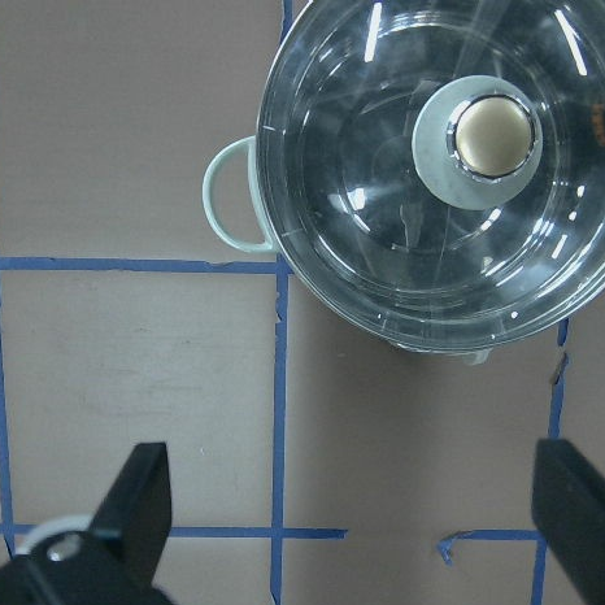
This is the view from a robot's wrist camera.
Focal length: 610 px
Question: Question for the scene: gripper goes 7 centimetres ahead in its facing direction — is the lid at (461, 161) still beyond it? Return JSON.
Answer: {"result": true}

Question: In the gripper's camera frame: up or down to point at the lid at (461, 161)? Return JSON.
Answer: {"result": "up"}

Question: what's the side-to-side gap from the fingers to the lid at (461, 161)
Measure in centimetres. Return JSON. Count right as positive.
Answer: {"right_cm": 6.2}

